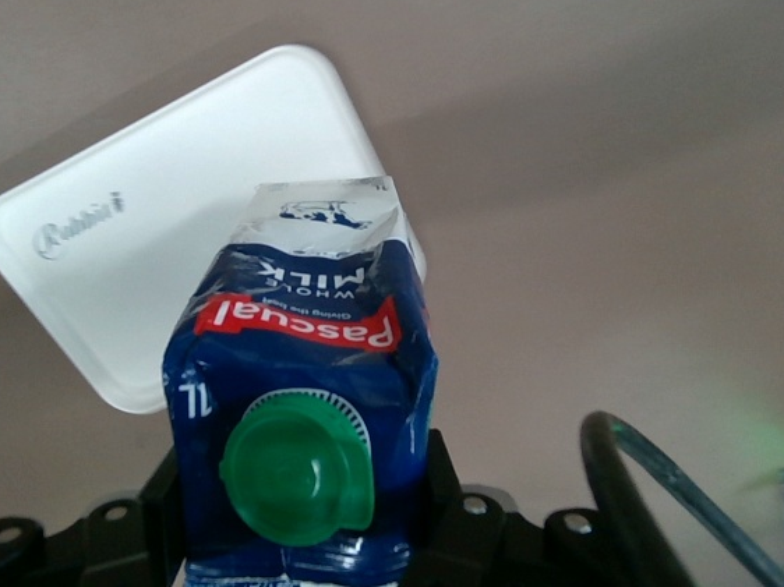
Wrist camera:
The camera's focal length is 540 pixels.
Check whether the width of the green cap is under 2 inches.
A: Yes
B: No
A

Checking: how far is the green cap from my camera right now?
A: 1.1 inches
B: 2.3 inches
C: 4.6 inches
C

